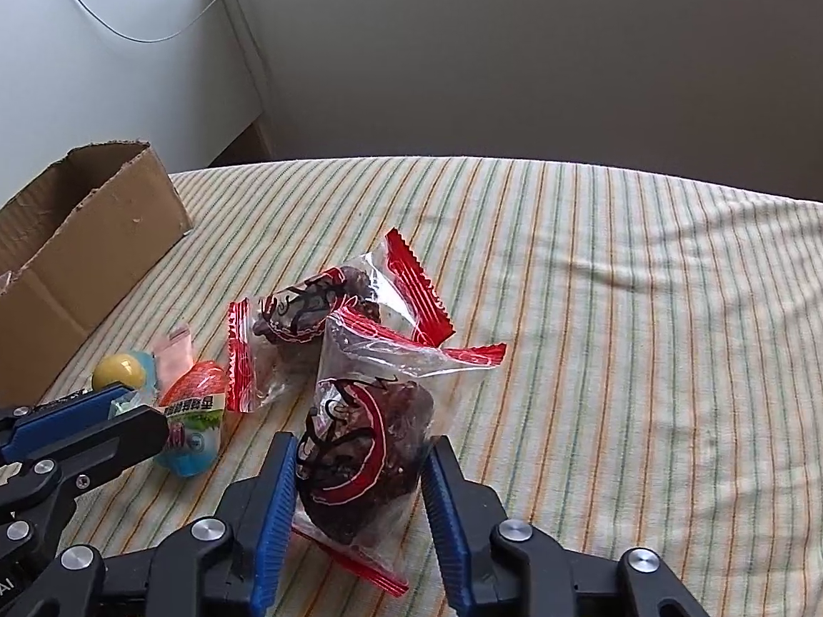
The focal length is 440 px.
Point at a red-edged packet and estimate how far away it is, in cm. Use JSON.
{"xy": [386, 394], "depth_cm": 11.1}
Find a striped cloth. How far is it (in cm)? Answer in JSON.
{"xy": [704, 390], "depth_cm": 12.6}
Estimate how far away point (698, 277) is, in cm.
15.4
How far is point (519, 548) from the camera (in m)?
0.071
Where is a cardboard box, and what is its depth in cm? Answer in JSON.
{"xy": [96, 220], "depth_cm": 20.2}
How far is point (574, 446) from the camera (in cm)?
13.0
